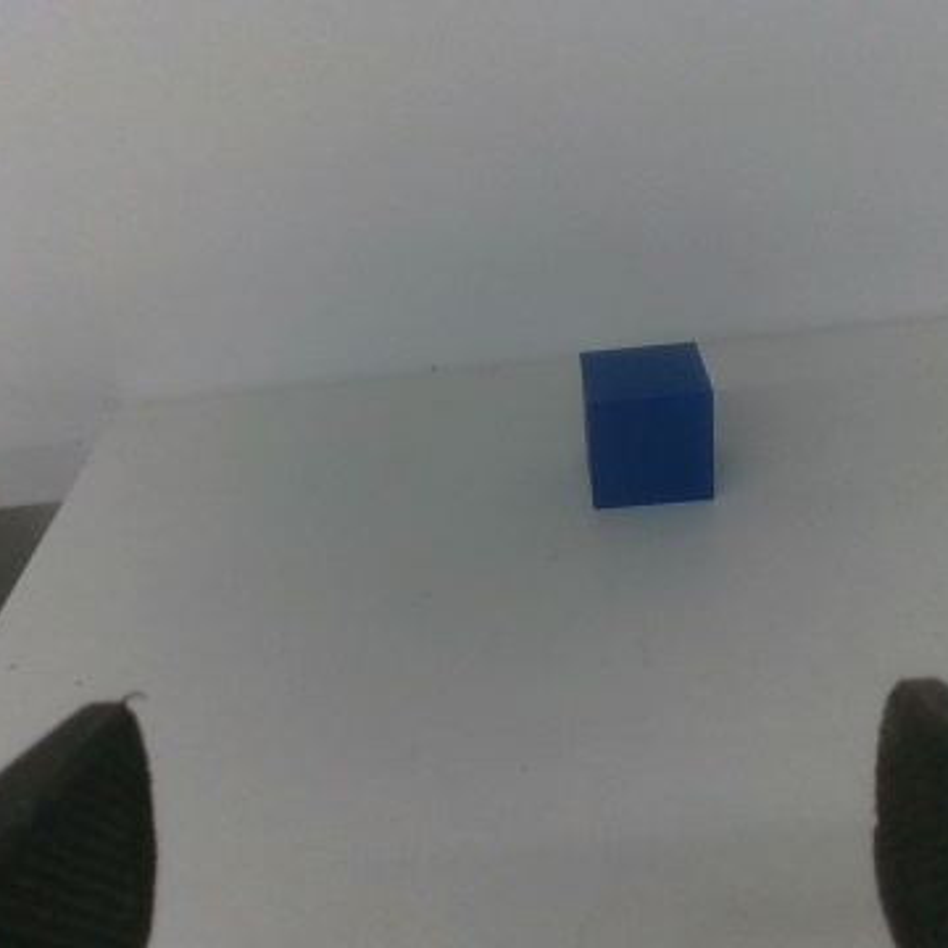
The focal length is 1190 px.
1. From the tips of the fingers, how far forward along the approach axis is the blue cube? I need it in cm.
37.2
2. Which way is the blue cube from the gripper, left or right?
right
